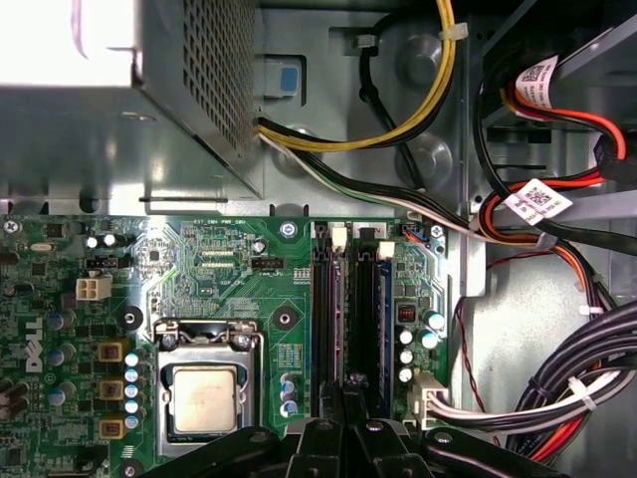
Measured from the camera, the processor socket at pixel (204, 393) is 0.188 m away.
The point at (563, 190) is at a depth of 0.142 m.
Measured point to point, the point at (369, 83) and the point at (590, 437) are 0.230 m apart.
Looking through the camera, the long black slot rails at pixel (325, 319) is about 0.190 m away.
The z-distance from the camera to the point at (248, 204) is 0.202 m.
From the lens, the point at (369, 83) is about 0.204 m away.
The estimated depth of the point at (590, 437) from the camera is 0.218 m.
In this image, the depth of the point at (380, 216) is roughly 0.200 m.
